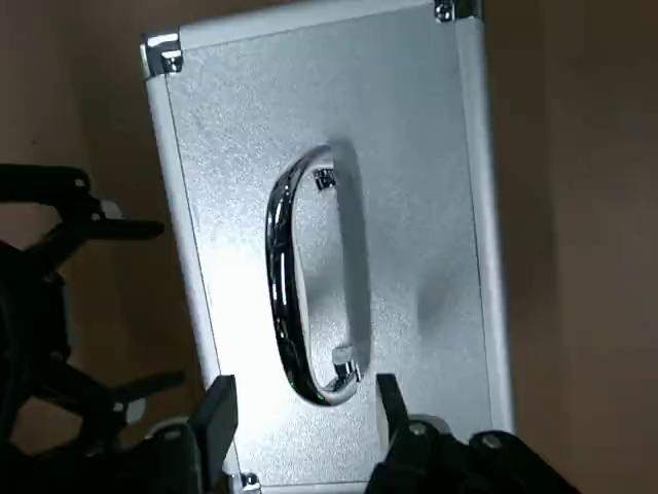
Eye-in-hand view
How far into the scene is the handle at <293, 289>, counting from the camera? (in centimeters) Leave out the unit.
14.3
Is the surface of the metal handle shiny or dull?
Shiny and polished
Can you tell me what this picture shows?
A silver case with a curved chrome handle and metal corners sits on a brown surface, with black gripper fingers at the bottom and another black mechanical device on the left.
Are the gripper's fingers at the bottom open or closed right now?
The gripper is open, with a clear gap between its two fingers.
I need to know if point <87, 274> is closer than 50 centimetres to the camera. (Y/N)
Y
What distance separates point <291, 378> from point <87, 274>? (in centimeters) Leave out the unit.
31.7
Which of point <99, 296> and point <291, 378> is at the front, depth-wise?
point <291, 378>
